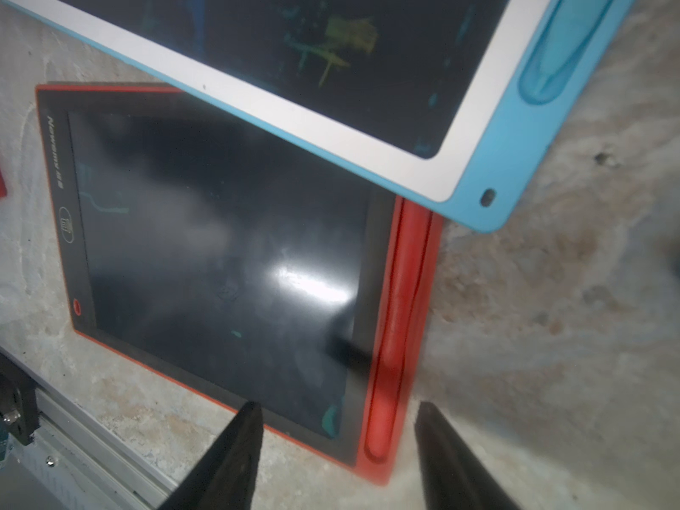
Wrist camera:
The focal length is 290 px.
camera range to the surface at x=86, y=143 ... 146 mm
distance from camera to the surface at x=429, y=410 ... 82 mm
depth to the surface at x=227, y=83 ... 92 mm
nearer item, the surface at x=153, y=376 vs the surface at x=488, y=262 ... the surface at x=488, y=262
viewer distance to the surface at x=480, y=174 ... 74 mm
